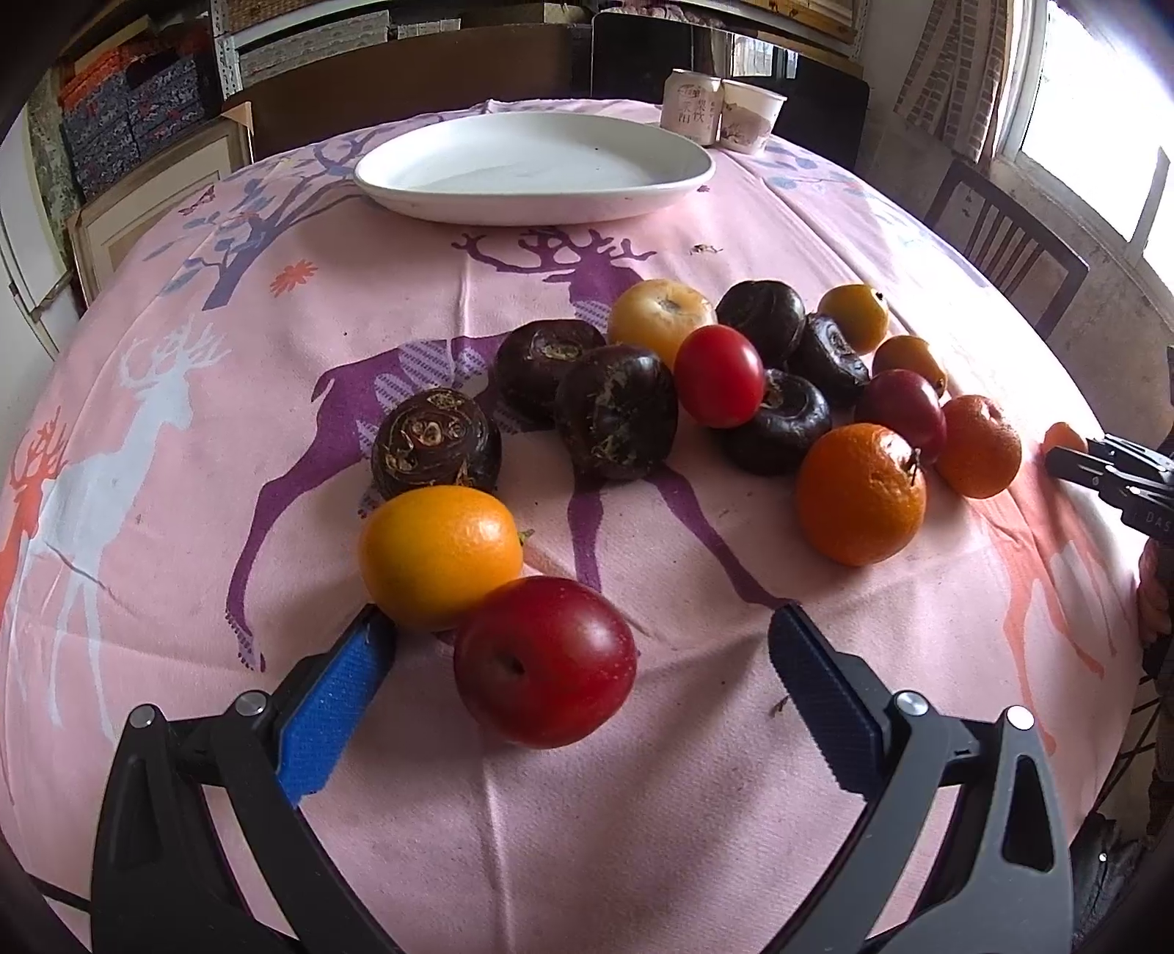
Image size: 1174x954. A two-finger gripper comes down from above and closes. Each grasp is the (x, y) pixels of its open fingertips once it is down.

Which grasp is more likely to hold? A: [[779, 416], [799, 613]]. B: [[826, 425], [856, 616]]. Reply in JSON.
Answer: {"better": "B", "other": "slips"}

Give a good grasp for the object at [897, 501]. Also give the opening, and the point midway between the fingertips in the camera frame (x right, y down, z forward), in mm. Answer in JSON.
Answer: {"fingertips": [[781, 439], [910, 583]], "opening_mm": 67, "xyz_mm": [87, 8, 129]}

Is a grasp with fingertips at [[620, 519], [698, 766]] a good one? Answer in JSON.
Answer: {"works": false, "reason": "slips"}

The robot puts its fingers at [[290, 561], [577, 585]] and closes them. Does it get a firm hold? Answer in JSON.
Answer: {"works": false, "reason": "finger_hits_object"}

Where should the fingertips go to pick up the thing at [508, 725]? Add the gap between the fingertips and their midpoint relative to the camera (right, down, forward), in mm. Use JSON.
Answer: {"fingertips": [[424, 690], [672, 649]], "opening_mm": 62, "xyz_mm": [-8, 46, 101]}

